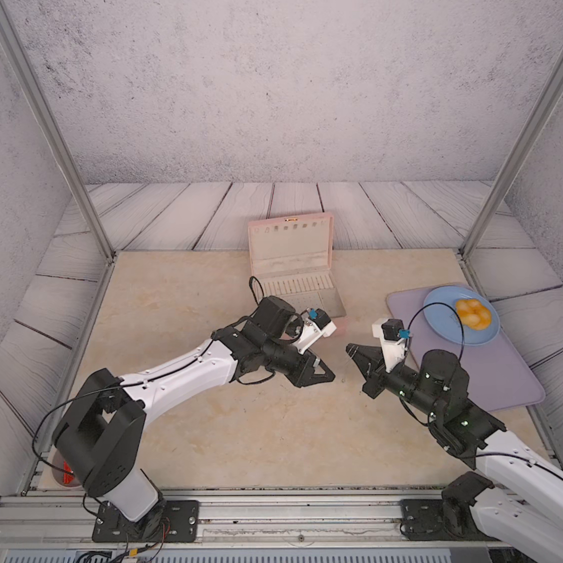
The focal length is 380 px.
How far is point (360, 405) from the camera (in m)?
0.91
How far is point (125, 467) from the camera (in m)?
0.47
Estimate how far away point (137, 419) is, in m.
0.43
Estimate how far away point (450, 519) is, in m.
0.67
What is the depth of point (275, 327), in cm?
66.8
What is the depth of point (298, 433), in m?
0.86
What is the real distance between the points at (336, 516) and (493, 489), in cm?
29.6
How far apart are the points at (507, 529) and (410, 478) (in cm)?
23.7
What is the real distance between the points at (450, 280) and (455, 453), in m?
0.70
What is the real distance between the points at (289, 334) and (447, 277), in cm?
69.0
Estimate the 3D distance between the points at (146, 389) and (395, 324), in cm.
41.7
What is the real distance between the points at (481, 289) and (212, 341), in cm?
97.8
